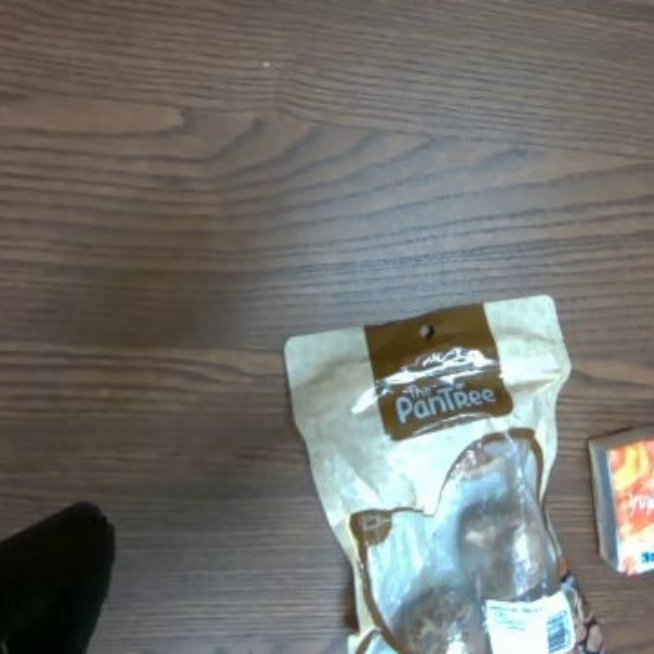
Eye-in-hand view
### A box must be placed so both the packet at [640, 456] and the beige PanTree pouch are to its right in the image. Which one should it sit just beside, the beige PanTree pouch or the packet at [640, 456]?
the beige PanTree pouch

### On a round trip from its current spot to the packet at [640, 456] and back, does the gripper's outbound leg head left in the camera view?
no

